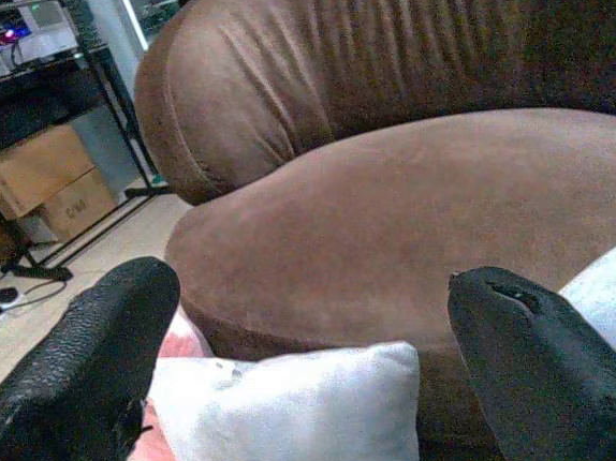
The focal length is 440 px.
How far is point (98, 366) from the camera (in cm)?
6.5
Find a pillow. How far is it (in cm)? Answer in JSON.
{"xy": [290, 430], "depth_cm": 33.2}
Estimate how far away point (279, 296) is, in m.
0.458
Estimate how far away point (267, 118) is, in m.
0.773
